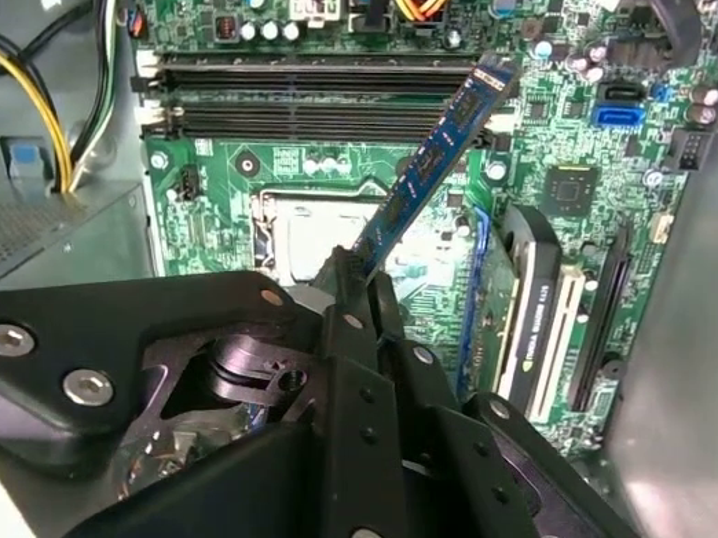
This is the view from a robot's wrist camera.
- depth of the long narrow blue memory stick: 15 cm
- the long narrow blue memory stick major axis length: 7 cm
